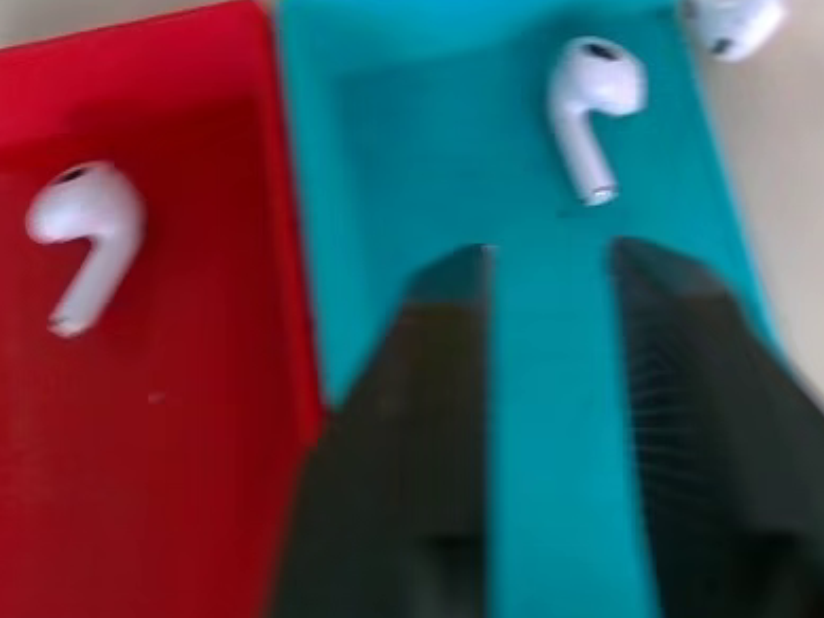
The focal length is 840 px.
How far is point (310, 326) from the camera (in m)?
0.156
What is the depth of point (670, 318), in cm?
7.6
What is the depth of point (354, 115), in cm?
17.4
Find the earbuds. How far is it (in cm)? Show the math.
Location: (81, 231)
Edges: (73, 168), (106, 306)
Span in the image = √((106 - 73)² + (306 - 168)²) = 142 px
Real span ≈ 2.8 cm
Depth = focal length × real span / span in the image = 840 × 2.8 / 142 = 16.6 cm
